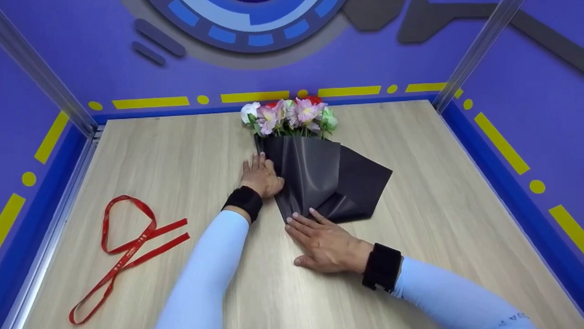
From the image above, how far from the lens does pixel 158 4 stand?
54.9cm

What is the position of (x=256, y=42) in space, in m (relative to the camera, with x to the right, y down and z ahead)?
(-0.085, -0.313, 0.643)

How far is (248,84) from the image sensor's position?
0.762 meters

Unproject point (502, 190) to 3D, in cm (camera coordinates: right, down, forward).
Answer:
(62.5, 8.9, 70.5)

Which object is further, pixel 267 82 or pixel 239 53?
pixel 267 82

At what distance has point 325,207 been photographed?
1.986 ft

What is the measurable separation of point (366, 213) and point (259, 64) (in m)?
0.509

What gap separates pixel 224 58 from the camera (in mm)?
677

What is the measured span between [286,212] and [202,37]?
1.622ft

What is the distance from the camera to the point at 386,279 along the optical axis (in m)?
0.430

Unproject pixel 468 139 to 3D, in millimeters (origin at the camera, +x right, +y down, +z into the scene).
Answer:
(600, -69, 806)

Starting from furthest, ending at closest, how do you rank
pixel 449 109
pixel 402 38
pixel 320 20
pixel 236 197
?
pixel 449 109 → pixel 402 38 → pixel 320 20 → pixel 236 197

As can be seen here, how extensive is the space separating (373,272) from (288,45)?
58.6 cm

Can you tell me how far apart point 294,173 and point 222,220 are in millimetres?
259

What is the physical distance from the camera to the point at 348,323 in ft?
1.582

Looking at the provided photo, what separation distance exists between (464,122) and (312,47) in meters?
0.578

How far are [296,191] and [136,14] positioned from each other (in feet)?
1.859

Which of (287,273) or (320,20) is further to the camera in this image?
(320,20)

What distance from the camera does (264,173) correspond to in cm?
61.6

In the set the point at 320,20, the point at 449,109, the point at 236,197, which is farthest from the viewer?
the point at 449,109

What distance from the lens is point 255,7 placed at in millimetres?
580

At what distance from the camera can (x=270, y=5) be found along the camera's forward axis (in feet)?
1.908

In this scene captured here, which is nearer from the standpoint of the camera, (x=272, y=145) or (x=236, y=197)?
(x=236, y=197)
